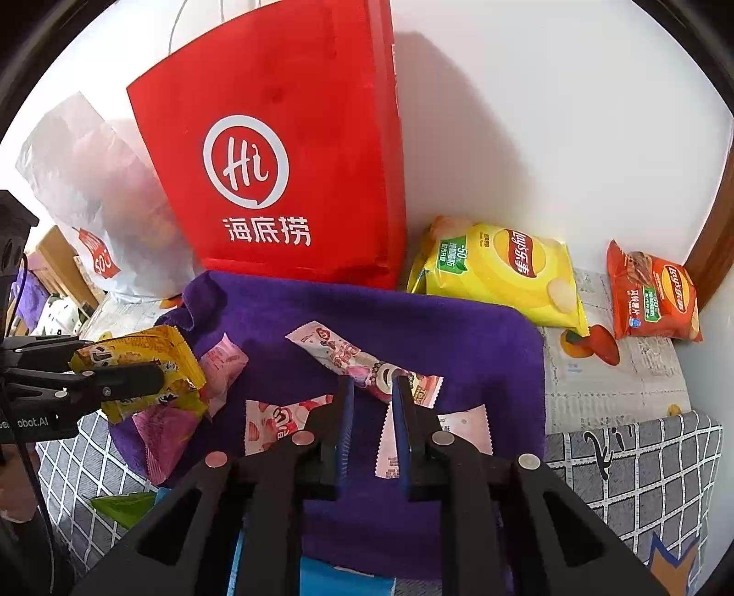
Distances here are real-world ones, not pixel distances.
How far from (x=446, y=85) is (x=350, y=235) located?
0.171 metres

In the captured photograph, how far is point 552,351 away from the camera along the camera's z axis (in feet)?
0.748

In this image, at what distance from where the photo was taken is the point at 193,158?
7.01 inches

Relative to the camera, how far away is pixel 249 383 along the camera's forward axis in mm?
224

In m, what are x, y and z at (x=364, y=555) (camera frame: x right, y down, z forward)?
(-0.005, 0.155, 0.131)

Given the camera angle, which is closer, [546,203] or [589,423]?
[589,423]

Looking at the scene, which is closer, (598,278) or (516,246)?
(516,246)

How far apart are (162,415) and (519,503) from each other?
0.688 ft

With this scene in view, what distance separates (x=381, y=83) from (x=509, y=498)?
200 mm

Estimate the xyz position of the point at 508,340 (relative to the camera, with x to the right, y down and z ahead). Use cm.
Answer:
(10.7, 2.2, 20.6)

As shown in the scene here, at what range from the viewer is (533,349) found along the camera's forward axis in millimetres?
195

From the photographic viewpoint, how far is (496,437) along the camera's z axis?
0.169 m

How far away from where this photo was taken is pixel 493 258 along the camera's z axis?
24.6 cm

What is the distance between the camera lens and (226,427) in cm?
19.5

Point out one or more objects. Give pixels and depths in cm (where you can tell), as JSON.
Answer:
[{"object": "strawberry-print packet", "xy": [275, 422], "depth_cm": 18.5}, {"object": "small white sachet", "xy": [459, 427]}, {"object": "orange crisp bag", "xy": [652, 294]}, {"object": "yellow crisp bag", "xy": [500, 271], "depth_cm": 24.0}, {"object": "white plastic bag", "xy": [92, 193]}, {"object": "long pink-and-white packet", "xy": [363, 362], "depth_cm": 20.8}]

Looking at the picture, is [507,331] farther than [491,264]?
No

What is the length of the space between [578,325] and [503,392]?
0.390 feet

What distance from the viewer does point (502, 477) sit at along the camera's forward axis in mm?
63
